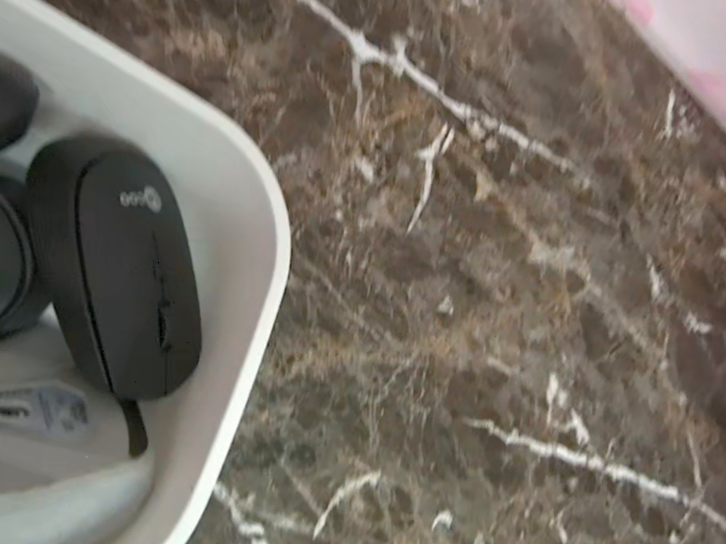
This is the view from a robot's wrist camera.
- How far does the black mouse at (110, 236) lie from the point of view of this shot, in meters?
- ~0.226 meters
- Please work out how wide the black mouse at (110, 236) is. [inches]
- ~2.1 inches
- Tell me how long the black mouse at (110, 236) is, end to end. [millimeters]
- ~96 millimeters
